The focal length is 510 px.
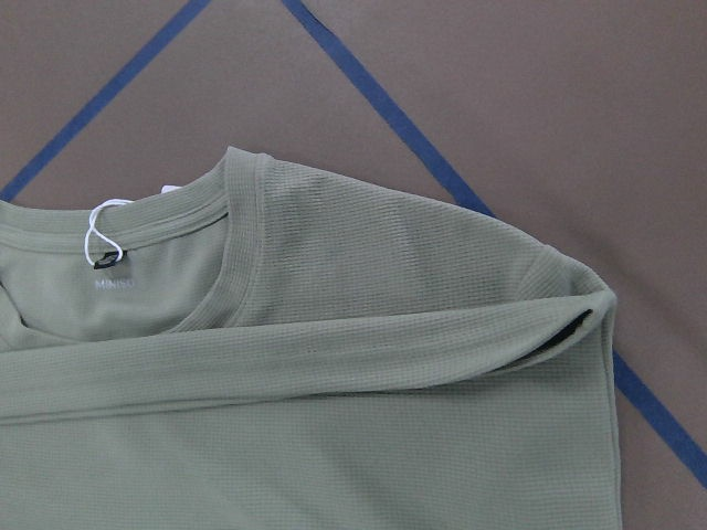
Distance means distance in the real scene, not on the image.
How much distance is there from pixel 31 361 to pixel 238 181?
16.4cm

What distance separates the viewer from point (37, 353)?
299mm

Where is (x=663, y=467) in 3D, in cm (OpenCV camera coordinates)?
(13.7, 9.1, 22.7)

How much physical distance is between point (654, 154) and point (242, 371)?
228 millimetres

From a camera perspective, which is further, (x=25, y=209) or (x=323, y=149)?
(x=25, y=209)

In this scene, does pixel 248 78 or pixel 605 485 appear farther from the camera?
pixel 248 78

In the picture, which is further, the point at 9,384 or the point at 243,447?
the point at 9,384

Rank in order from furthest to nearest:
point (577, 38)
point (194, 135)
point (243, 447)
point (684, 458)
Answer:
point (194, 135) > point (243, 447) > point (577, 38) > point (684, 458)

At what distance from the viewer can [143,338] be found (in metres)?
0.284

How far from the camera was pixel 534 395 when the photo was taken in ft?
0.787

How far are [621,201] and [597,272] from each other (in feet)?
0.114

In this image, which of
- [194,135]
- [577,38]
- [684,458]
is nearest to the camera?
[684,458]

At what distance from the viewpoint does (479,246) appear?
249 mm

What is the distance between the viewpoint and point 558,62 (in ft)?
0.813

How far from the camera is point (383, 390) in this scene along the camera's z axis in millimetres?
255

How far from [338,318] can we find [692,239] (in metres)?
0.169

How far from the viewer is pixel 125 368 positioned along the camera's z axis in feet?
0.938

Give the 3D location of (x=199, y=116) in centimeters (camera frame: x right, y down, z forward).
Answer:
(-8.8, -8.3, 28.8)

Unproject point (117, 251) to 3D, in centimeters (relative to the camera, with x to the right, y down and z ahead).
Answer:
(-13.6, -0.7, 29.4)

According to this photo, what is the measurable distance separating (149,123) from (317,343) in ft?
0.529

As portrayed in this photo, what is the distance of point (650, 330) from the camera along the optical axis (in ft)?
0.759

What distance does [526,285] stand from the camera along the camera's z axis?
0.801ft

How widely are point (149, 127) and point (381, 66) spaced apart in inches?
5.41
